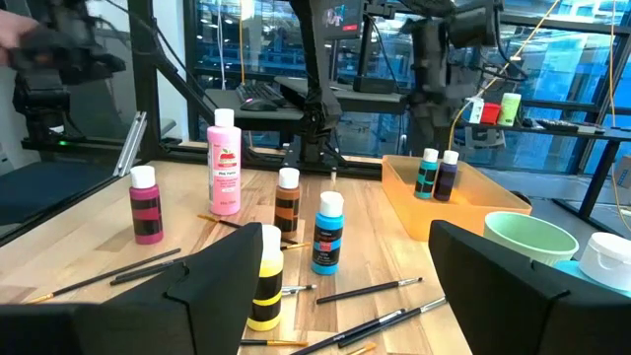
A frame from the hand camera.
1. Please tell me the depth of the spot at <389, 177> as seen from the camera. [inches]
24 inches.
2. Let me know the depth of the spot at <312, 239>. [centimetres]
Looks like 47 centimetres.
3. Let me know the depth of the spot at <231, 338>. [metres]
Somewhere near 0.08 metres.
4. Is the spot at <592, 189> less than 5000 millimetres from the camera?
yes
